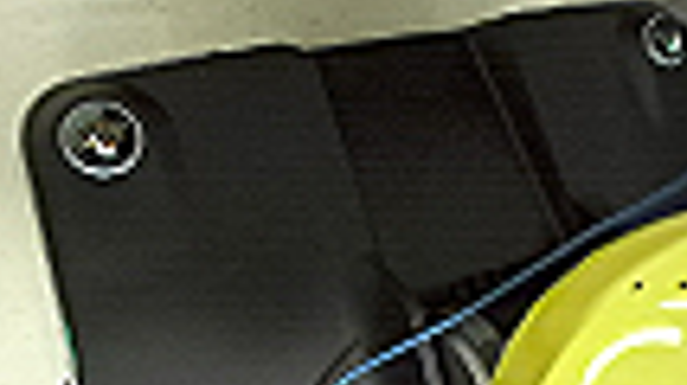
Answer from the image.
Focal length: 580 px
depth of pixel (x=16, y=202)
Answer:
0.682 meters
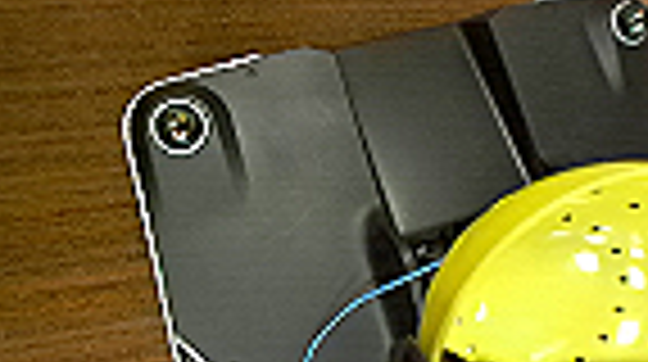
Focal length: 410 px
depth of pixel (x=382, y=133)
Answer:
0.483 meters
